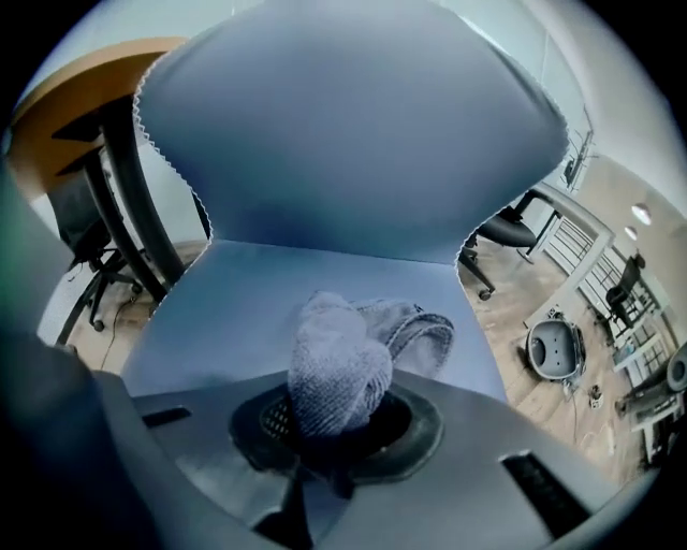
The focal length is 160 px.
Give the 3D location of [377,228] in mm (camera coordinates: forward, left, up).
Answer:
(181, -40, 59)

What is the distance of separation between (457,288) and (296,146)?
0.247 m

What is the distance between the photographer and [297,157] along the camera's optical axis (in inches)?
5.40

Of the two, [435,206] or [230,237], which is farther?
[230,237]

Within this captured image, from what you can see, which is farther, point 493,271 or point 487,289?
point 493,271

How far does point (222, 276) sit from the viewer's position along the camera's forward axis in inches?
6.29

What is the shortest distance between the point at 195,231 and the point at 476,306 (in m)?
1.827

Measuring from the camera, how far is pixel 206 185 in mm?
149

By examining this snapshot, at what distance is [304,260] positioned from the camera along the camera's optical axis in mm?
189

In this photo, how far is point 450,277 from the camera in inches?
7.69

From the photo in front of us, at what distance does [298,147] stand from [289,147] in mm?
10

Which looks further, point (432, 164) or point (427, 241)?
point (427, 241)

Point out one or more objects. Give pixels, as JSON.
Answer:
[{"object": "cloth", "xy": [338, 371]}]

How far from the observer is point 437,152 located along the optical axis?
12.1 cm

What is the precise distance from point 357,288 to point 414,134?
6.46 inches

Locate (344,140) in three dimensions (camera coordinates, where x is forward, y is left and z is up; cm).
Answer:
(12.5, -0.1, 13.1)

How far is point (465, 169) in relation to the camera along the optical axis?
4.84 inches

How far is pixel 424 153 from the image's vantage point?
0.408ft
